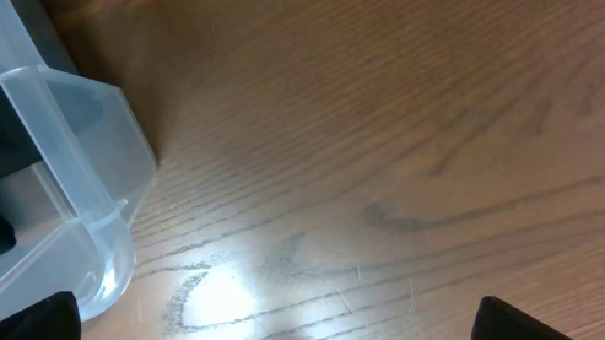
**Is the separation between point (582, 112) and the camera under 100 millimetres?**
no

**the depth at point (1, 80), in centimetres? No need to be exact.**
13 centimetres

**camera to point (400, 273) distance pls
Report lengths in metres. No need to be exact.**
0.30 metres

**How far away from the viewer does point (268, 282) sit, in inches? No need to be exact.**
12 inches

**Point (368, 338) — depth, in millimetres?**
311 millimetres

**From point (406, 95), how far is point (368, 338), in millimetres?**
186 millimetres

